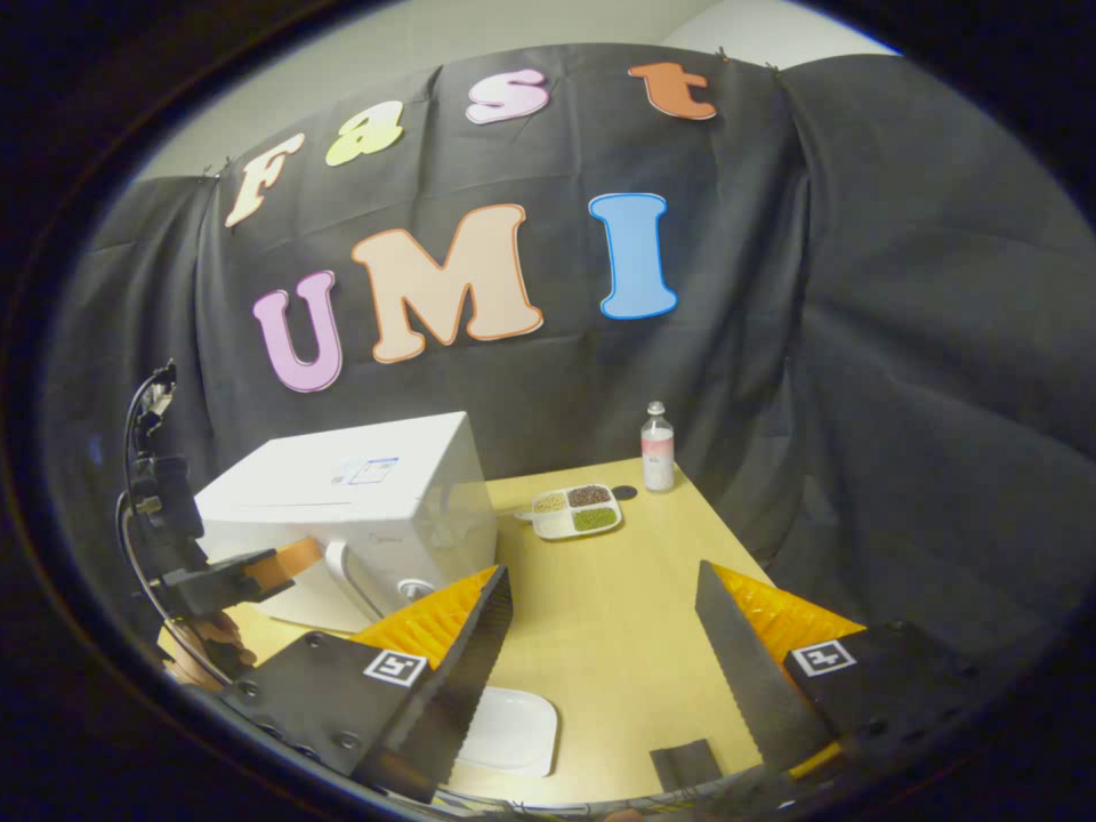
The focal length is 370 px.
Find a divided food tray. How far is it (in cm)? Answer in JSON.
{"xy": [575, 509], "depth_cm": 64.5}
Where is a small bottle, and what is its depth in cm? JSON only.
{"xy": [655, 445], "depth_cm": 65.0}
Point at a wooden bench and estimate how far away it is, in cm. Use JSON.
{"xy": [609, 605], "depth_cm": 42.9}
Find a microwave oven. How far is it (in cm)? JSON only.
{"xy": [356, 486], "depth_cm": 32.2}
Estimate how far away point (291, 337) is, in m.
0.591
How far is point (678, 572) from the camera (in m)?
0.473
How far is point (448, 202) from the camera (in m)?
0.558
